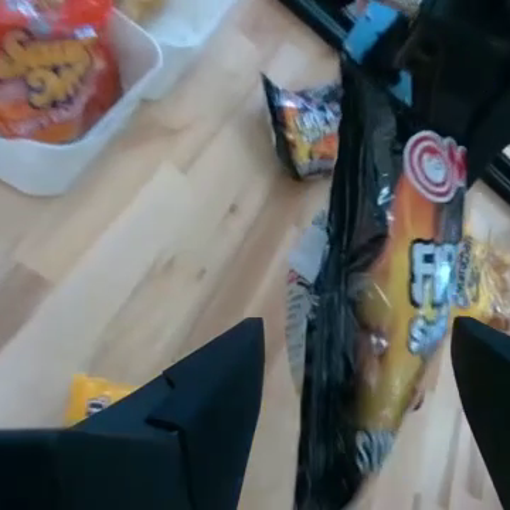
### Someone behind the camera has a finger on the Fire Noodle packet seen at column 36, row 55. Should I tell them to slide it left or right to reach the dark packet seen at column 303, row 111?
Right

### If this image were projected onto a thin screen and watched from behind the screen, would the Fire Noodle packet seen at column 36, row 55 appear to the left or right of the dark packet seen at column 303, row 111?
Right

